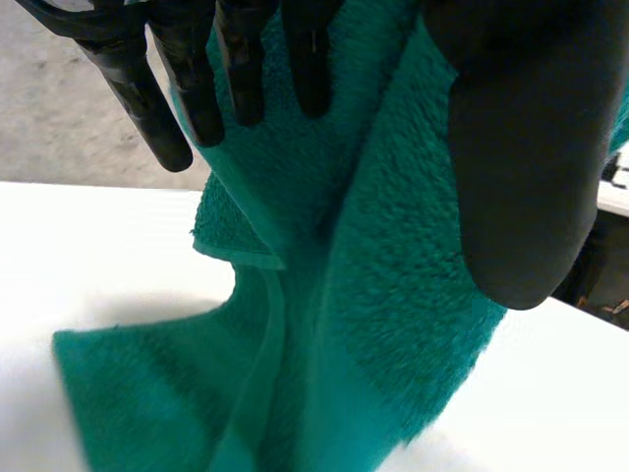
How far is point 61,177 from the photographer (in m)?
0.537

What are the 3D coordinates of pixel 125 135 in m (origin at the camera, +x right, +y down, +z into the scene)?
(-0.284, -0.155, 0.572)

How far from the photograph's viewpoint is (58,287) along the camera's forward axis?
0.305 m

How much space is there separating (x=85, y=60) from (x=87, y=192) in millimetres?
174

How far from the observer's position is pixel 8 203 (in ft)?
1.419

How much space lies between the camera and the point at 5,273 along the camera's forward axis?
30.4 centimetres

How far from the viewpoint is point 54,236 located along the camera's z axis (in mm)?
383

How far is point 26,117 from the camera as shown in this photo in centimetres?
48.6

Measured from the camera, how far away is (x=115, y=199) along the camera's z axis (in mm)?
534

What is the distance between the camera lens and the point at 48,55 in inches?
18.79

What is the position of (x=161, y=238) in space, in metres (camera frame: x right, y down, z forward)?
(-0.177, -0.001, 0.443)

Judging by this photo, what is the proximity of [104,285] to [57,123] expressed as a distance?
31.7 centimetres

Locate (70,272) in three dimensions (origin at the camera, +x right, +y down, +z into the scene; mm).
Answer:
(-211, 29, 329)

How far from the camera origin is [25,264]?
0.323 meters
